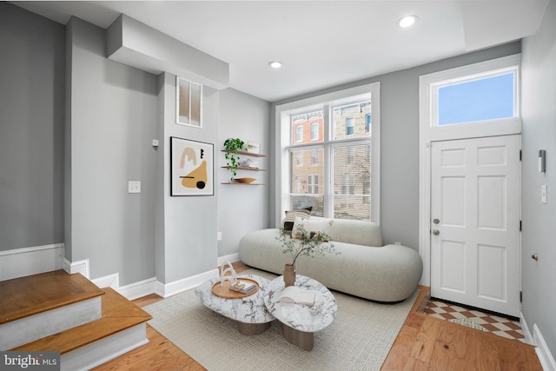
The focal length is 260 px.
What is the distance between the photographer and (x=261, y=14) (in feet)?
7.66

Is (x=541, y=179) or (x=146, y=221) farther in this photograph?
(x=146, y=221)

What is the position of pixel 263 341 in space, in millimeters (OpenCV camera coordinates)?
(-115, 1254, 2092)

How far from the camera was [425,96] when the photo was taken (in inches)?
127

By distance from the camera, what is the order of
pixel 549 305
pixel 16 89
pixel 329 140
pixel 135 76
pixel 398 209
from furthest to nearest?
pixel 329 140 → pixel 398 209 → pixel 135 76 → pixel 16 89 → pixel 549 305

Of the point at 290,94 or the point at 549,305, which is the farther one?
the point at 290,94

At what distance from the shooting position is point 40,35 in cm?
238

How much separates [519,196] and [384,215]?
1382mm

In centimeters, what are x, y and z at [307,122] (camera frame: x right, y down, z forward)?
(53, -111, 458)

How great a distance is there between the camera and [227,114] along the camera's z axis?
407cm

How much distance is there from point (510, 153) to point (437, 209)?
0.90 m

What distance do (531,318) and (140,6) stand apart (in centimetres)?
426

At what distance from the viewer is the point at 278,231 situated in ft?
13.8

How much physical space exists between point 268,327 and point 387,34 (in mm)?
3013

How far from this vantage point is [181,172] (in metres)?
3.06

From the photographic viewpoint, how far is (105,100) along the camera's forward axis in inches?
103

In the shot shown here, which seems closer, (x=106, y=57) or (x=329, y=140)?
(x=106, y=57)

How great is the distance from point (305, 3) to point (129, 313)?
295 cm

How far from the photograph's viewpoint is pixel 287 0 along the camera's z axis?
215cm

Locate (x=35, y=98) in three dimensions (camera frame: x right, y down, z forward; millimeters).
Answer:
(-2195, -785, 2357)

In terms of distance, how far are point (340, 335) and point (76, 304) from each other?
2069mm

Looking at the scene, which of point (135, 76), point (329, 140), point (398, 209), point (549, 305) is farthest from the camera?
point (329, 140)

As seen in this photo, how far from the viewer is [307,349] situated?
1.98m
